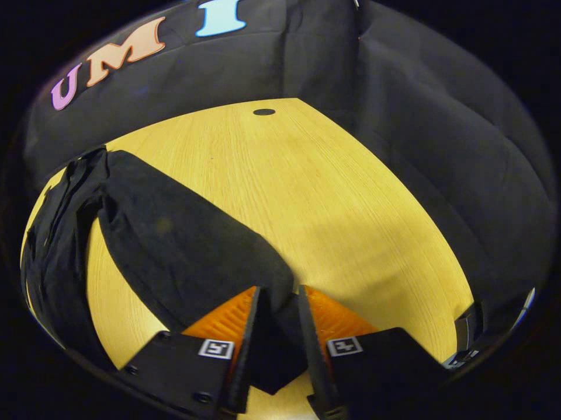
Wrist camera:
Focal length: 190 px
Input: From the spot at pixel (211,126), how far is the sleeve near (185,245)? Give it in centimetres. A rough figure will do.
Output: 33 cm
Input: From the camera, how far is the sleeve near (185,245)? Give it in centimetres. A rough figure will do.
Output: 17 cm
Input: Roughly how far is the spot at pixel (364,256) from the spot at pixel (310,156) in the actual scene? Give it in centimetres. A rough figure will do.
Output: 18 cm
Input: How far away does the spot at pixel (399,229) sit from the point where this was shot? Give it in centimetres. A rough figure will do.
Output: 19 cm
